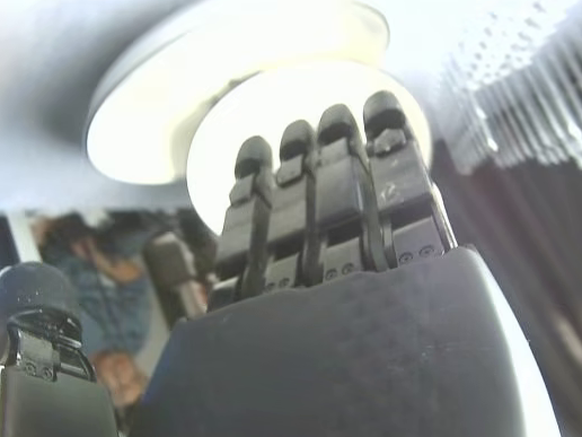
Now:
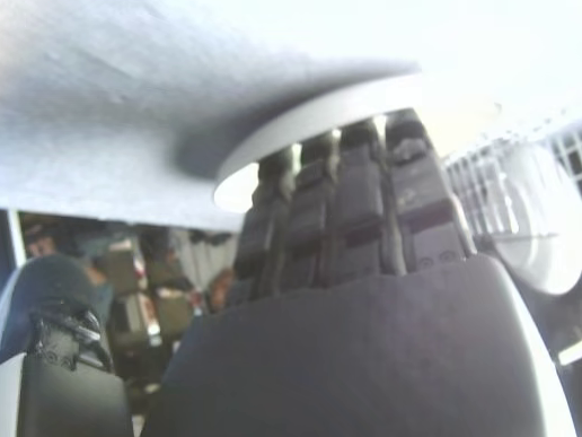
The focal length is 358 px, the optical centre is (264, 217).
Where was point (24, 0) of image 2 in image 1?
out of view
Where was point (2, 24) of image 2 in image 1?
out of view
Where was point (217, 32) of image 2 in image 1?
out of view
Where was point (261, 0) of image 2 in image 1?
out of view
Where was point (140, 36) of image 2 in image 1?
out of view
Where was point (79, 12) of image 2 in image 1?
out of view
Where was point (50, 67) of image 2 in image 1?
out of view
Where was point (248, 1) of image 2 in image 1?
out of view
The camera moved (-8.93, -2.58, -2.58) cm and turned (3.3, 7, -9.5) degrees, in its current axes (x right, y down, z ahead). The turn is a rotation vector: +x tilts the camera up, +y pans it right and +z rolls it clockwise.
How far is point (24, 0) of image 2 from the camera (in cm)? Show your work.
In image 1: out of view, so can't triangulate
Depth by eye ≈ 9.4 cm
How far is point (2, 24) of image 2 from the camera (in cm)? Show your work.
In image 1: out of view, so can't triangulate
Depth by eye ≈ 9.9 cm
